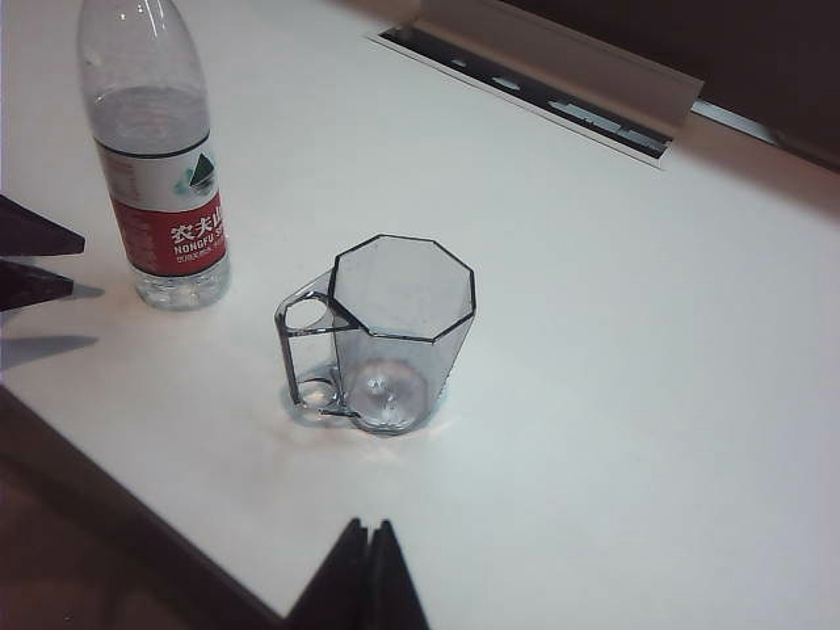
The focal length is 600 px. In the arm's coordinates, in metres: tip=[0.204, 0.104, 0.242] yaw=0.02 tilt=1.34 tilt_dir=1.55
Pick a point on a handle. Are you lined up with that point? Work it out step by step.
Handle: at (307, 355)
Spot straight below the gripper: below the picture
Error right in the picture ≈ -0.039 m
Error up in the picture ≈ 0.223 m
Picture right, in the arm's axes = (cos(yaw), sin(yaw)) = (cos(0.02), sin(0.02)) = (1.000, 0.020)
Picture up, in the arm's axes = (-sin(yaw), cos(yaw)) = (-0.020, 1.000)
Move = error right · picture right + error up · picture up = -0.039 · (1.000, 0.020) + 0.223 · (-0.020, 1.000) = (-0.043, 0.222) m
Target = tip + move = (0.204, 0.104) + (-0.043, 0.222) = (0.161, 0.326) m
Distance to move = √((-0.043)² + 0.222²) = 0.226 m
Lined up (within 0.02 m)? 0.226 ≥ 0.02, so no
